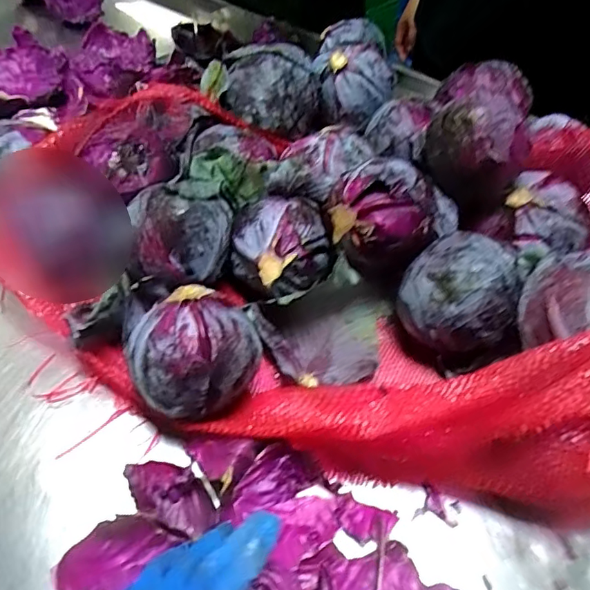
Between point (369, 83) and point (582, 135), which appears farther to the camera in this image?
point (369, 83)

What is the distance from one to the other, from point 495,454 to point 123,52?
2.988ft

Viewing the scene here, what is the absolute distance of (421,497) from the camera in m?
0.519

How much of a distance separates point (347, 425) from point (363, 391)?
45 millimetres

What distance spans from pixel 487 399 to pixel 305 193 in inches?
13.30

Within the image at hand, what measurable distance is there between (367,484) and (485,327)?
0.677 ft

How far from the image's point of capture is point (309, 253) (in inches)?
23.03

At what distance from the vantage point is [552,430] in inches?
17.57

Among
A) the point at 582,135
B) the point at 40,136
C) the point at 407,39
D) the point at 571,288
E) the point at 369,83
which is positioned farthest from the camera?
the point at 407,39

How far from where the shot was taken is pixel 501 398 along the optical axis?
41.9cm

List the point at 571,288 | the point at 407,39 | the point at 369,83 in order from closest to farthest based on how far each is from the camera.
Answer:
the point at 571,288
the point at 369,83
the point at 407,39

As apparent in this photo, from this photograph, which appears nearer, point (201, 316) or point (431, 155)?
point (201, 316)

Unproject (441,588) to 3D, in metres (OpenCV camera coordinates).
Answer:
(0.118, 0.237, 0.405)

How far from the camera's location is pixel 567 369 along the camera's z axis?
0.411 metres

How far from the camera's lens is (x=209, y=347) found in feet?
1.522

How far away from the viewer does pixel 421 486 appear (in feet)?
1.719

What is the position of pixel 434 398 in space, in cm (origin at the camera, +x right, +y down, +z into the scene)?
(12.0, 8.9, 43.5)

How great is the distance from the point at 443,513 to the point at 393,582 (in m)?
0.108

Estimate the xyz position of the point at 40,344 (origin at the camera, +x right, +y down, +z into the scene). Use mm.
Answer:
(-292, 57, 577)

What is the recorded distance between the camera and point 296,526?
1.529 feet

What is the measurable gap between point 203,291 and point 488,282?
0.294 m

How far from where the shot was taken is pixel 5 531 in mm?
469

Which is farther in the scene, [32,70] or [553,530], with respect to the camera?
[32,70]
